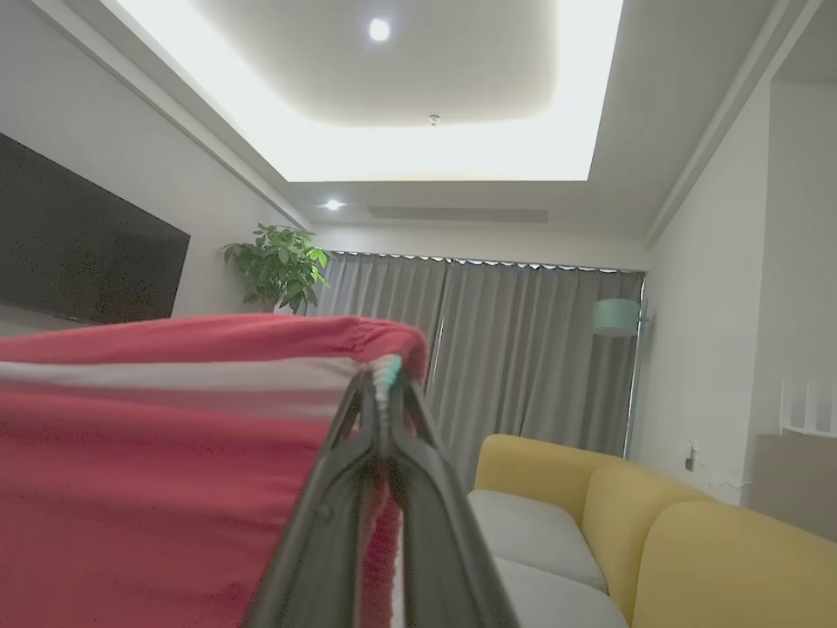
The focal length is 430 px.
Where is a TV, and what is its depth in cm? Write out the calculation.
Location: (57, 236)
Endpoints: (44, 313), (82, 177)
Apparent size = √((82 - 44)² + (313 - 177)²) = 141 px
Physical size ≈ 72.2 cm
Distance = focal length × physical size / apparent size = 430 × 72.2 / 141 = 220.2 cm
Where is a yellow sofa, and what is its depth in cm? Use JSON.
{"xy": [692, 557], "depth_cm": 86.5}
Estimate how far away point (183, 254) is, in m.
2.798
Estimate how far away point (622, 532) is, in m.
1.392
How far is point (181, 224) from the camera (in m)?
2.858
